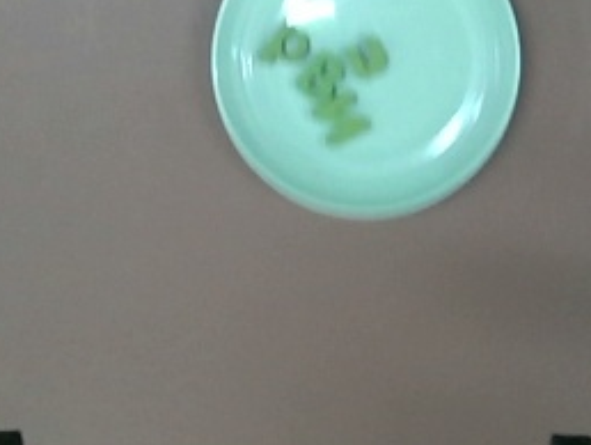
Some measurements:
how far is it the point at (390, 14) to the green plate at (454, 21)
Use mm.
42
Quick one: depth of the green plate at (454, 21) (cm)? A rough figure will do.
57
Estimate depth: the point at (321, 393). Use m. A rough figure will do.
0.65
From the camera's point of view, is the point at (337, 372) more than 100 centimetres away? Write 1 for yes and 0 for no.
0
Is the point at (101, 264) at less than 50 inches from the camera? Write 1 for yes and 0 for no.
1
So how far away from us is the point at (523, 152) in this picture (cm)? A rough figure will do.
59
